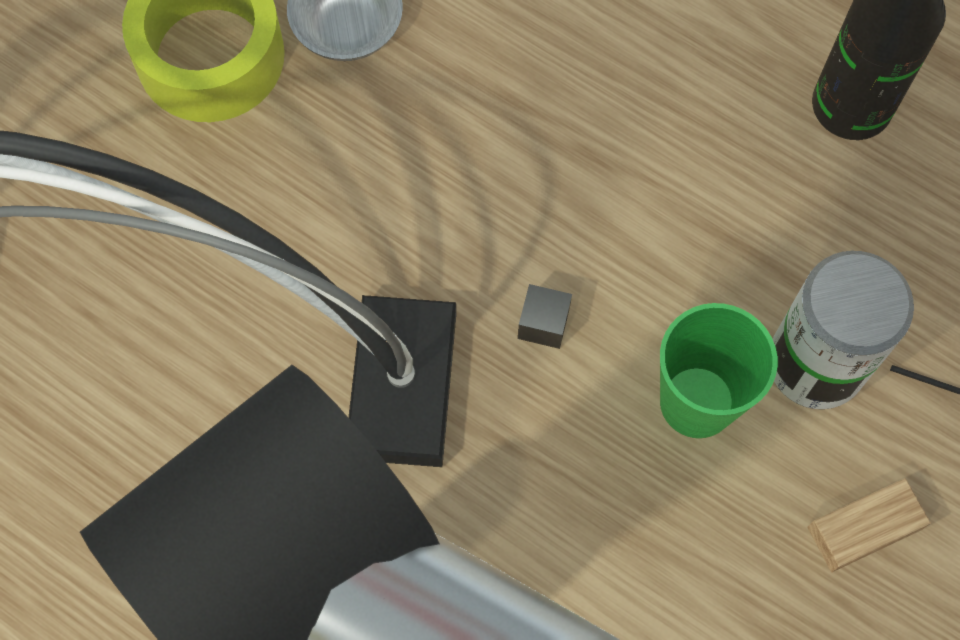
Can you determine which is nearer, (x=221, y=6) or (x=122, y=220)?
(x=122, y=220)

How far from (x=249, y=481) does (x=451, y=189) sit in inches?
23.46

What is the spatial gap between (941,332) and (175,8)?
1.896ft

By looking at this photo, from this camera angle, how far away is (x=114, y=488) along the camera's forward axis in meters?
0.985

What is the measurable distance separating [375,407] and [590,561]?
169mm

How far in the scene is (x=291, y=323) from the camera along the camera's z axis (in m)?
1.023

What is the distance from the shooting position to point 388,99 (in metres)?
1.080

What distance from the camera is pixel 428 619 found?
1.607ft

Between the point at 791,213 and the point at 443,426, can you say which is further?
the point at 791,213

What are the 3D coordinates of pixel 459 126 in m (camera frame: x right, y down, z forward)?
(-0.014, -0.136, 1.073)

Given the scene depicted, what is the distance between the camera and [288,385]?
502 millimetres

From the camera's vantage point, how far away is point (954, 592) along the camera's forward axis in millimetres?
964

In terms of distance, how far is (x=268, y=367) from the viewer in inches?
39.87

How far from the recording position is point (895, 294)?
901mm

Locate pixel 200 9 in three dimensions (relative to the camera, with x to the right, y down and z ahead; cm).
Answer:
(-20.2, -22.4, 110.1)

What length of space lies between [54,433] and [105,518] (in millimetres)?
527

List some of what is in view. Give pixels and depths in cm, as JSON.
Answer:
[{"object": "block", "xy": [868, 525], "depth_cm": 95.6}, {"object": "cube", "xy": [544, 316], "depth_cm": 99.4}]

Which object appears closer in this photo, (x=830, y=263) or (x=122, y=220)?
(x=122, y=220)
